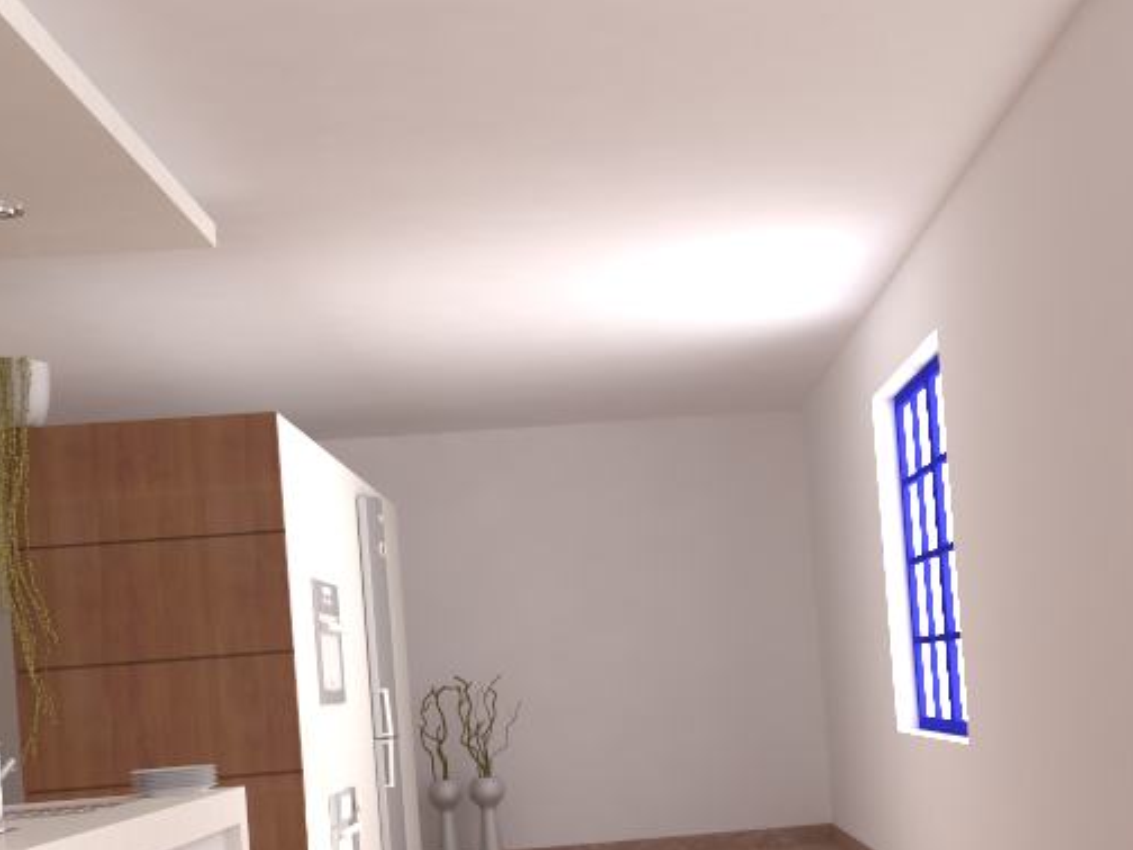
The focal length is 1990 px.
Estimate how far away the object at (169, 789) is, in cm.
556.5
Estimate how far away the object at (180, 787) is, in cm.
556.5
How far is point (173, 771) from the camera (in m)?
5.555
